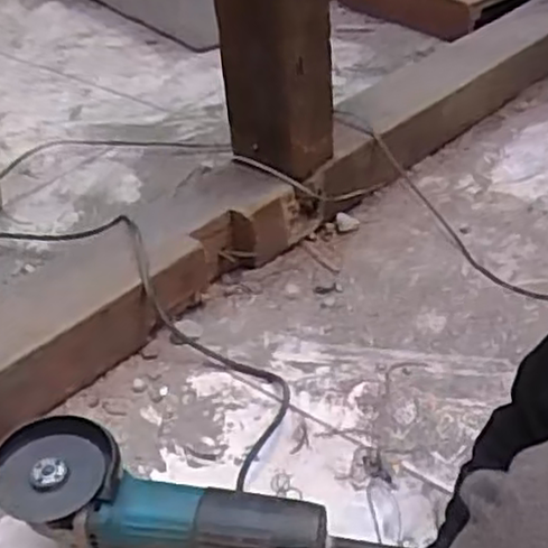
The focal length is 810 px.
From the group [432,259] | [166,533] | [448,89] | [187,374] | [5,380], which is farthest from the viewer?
[448,89]

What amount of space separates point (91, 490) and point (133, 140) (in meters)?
0.723

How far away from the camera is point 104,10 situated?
5.643ft

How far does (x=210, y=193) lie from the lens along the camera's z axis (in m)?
0.976

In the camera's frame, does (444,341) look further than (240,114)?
No

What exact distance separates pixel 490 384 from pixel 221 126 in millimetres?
652

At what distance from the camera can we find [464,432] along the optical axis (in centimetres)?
75.9

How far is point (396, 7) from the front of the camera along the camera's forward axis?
1.587 meters

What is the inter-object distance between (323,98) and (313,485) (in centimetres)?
42.5

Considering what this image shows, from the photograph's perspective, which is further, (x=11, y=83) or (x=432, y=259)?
(x=11, y=83)

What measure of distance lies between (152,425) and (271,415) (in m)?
0.118

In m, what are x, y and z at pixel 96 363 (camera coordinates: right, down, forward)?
(-0.183, 0.093, 0.845)

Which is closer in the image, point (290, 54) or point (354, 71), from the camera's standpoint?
point (290, 54)

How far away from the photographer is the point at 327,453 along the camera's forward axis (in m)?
0.755

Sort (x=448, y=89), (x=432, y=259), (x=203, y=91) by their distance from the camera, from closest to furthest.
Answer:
(x=432, y=259), (x=448, y=89), (x=203, y=91)

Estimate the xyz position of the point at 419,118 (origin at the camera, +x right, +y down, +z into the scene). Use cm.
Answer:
(19.9, -21.2, 110.4)

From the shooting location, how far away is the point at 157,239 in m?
0.882

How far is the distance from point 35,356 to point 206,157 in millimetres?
496

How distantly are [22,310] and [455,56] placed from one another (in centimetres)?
79.9

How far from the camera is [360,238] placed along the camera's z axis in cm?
100.9

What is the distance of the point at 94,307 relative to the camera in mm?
819

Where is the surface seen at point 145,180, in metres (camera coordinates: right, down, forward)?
(-0.182, -0.131, 1.159)

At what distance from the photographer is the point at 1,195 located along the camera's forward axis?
3.701 feet
